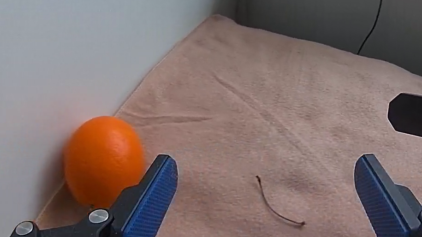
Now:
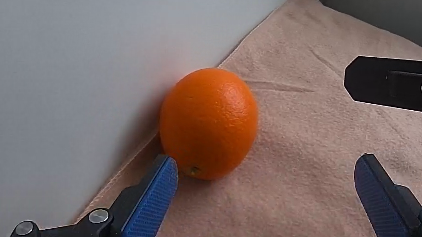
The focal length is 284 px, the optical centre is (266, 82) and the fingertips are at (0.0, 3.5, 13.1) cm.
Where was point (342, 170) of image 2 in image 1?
[232, 195]
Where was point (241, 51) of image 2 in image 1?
[143, 89]
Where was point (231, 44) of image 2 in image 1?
[134, 83]
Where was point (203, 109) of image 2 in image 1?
[95, 156]
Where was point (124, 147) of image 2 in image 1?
[36, 199]
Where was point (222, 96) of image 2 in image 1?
[108, 142]
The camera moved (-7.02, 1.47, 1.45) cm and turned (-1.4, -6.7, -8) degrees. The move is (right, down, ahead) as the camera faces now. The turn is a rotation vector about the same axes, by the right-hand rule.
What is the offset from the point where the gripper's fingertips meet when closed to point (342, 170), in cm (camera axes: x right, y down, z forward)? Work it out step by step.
Match in image 1: (232, 195)
Lens distortion: too large to triangulate
Estimated depth ~ 20.1 cm
Right of the camera ~ 5.7 cm
Down from the camera ~ 6.6 cm
From the fingertips = (right, down, depth) - fingertips = (5.7, 6.6, 20.1) - (0.0, 3.5, 13.1) = (5.7, 3.1, 7.0) cm
Between the fingers? no
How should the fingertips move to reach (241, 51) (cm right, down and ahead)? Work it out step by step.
Match in image 1: (143, 89)
Lens distortion: too large to triangulate
Estimated depth ~ 27.8 cm
Right of the camera = (x - centre x) * depth / focal length = (241 - 266) * 27.8 / 284 = -2.4 cm
Down from the camera = (y - centre y) * depth / focal length = (51 - 82) * 27.8 / 284 = -3.0 cm
From the fingertips = (right, down, depth) - fingertips = (-2.4, -3.0, 27.8) - (0.0, 3.5, 13.1) = (-2.4, -6.5, 14.7) cm
Between the fingers? no
